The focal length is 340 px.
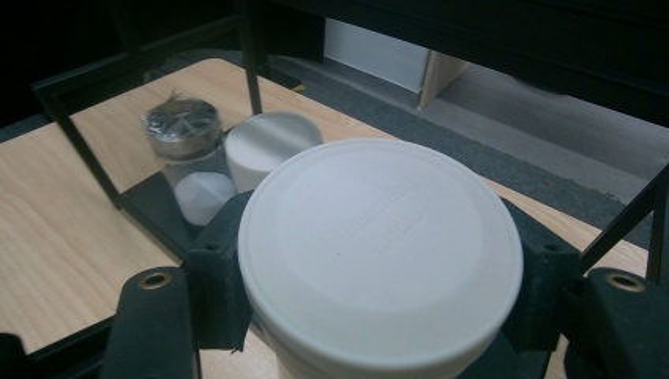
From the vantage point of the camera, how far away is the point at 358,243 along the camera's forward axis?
0.07 metres

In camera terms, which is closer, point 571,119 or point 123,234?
point 123,234

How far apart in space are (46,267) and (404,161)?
399 mm

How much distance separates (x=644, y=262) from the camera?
35.3cm

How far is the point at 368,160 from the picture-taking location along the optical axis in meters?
0.09

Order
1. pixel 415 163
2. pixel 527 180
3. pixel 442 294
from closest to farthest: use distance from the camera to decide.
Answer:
pixel 442 294 < pixel 415 163 < pixel 527 180

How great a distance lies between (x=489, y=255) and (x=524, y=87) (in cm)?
221.0

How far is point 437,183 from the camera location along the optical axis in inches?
3.29

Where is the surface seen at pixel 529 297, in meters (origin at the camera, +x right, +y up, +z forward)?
(0.042, -0.023, 0.073)

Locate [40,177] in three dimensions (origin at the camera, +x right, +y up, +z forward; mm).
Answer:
(-360, 15, 418)

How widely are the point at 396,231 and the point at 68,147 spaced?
0.54m

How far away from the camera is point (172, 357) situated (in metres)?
0.05

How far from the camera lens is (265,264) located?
6.9 centimetres

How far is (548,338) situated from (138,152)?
0.48 meters

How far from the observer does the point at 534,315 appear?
0.241ft

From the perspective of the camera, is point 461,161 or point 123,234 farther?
point 461,161

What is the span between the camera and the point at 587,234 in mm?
375

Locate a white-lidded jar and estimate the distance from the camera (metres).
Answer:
(379, 255), 0.070 metres
